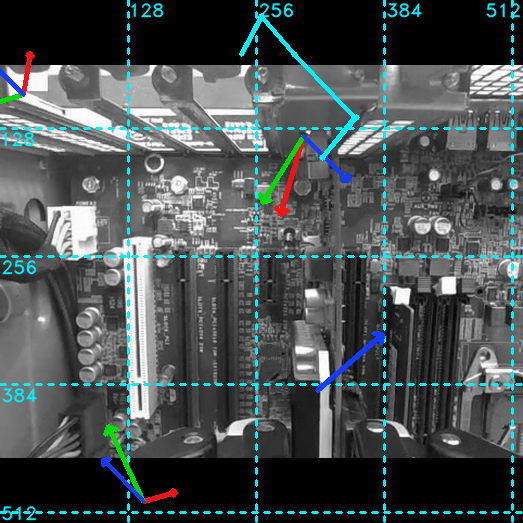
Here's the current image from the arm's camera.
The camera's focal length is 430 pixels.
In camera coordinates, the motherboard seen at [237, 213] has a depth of 206 millimetres.
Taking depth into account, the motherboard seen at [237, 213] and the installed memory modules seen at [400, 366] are 105 millimetres apart.
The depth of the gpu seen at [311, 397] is 123 millimetres.
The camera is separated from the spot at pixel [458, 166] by 192 millimetres.
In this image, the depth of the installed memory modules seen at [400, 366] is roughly 193 millimetres.
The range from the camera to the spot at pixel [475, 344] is 207 millimetres.
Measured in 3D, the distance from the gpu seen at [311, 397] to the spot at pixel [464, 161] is 136 millimetres.
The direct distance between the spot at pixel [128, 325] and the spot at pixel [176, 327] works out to 22 millimetres.
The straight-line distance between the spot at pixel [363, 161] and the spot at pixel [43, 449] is 189 millimetres.
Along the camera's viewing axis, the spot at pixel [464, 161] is 192 millimetres out.
